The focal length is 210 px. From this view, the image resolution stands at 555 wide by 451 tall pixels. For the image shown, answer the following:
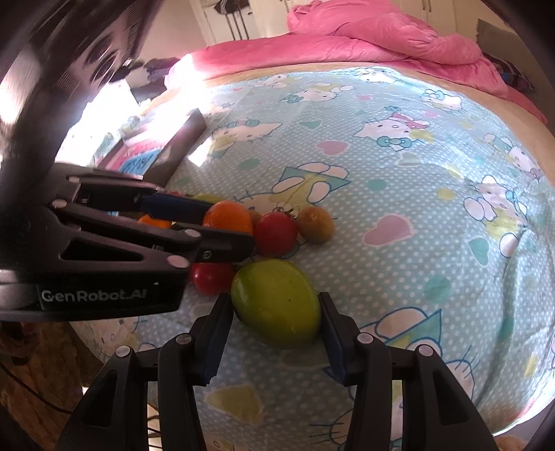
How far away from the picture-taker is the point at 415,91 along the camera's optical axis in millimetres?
271

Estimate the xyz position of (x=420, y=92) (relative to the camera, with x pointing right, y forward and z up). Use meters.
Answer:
(0.288, 0.267, 0.297)

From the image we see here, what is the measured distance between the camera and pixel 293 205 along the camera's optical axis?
175mm

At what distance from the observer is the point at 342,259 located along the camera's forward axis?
134 mm

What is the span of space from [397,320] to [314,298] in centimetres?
5.4

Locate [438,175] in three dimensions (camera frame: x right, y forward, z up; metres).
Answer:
(0.158, 0.153, 0.066)

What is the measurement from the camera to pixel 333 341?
77 mm

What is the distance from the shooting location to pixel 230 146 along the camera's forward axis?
0.247 metres

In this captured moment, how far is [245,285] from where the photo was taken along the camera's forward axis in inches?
4.10

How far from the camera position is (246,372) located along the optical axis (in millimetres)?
108

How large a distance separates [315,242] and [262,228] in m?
0.038

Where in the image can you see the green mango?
(276,307)

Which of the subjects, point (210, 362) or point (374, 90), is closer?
point (210, 362)

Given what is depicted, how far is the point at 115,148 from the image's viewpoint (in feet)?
1.071

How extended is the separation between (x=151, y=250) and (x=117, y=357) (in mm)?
45

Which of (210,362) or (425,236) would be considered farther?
(425,236)

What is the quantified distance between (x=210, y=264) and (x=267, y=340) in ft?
0.227

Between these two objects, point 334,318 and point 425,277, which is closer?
point 334,318
